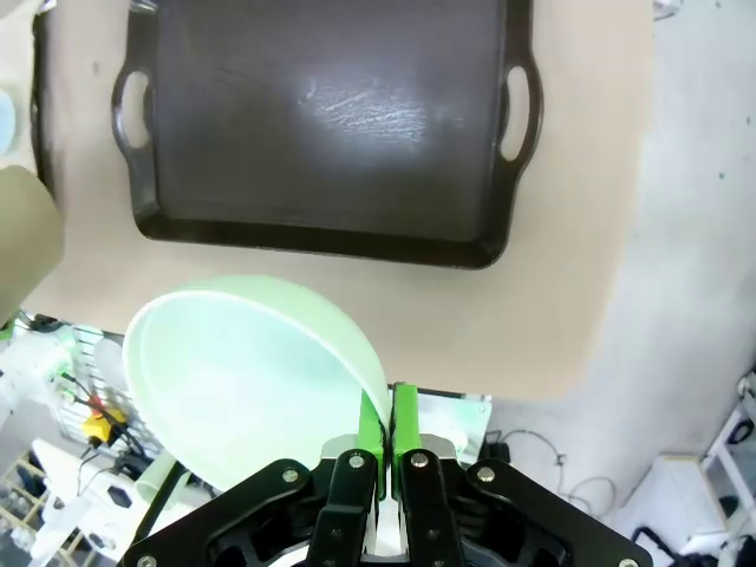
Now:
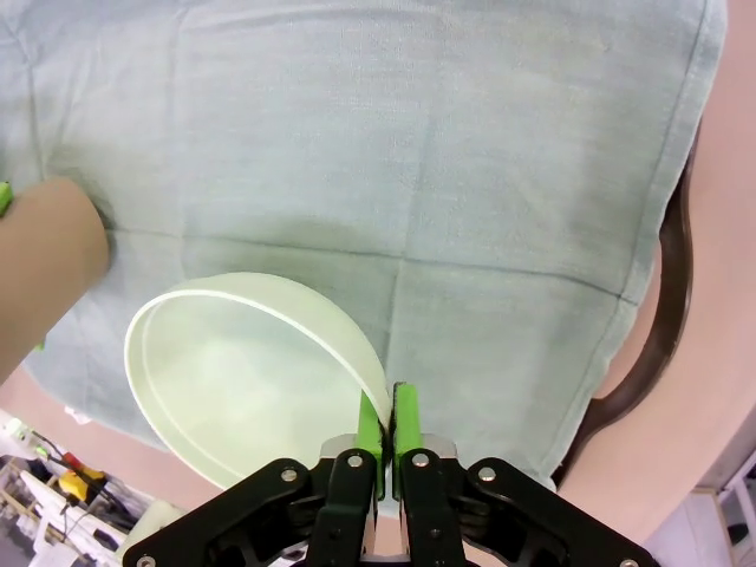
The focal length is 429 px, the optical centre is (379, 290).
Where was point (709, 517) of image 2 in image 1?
[696, 485]
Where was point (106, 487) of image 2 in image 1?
[128, 430]
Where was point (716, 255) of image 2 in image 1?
[565, 88]
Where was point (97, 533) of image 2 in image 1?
[111, 489]
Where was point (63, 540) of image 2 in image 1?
hidden
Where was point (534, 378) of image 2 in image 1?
[482, 160]
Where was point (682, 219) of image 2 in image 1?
[531, 60]
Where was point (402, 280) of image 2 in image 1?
[410, 106]
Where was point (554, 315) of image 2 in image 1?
[485, 121]
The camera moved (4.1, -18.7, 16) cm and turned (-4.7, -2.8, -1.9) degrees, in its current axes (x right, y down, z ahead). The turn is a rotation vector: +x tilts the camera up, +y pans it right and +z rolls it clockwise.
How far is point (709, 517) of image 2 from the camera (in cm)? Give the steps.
Match in image 1: (696, 485)
Lens distortion: too large to triangulate
Depth ≈ 125.5 cm
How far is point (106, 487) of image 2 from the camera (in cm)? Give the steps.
Match in image 1: (128, 430)
Lens distortion: too large to triangulate
Depth ≈ 72.3 cm
